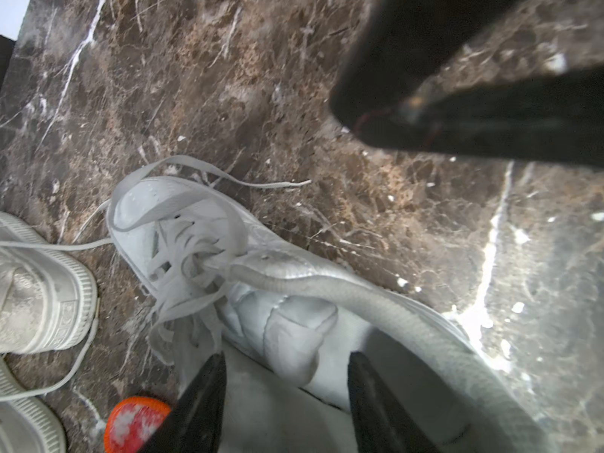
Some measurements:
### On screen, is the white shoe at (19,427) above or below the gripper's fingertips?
below

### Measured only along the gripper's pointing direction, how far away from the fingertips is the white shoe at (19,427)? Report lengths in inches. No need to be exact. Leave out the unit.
3

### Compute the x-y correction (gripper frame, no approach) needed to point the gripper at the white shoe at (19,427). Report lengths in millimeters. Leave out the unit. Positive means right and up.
[-249, -184]

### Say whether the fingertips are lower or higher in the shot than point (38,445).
higher

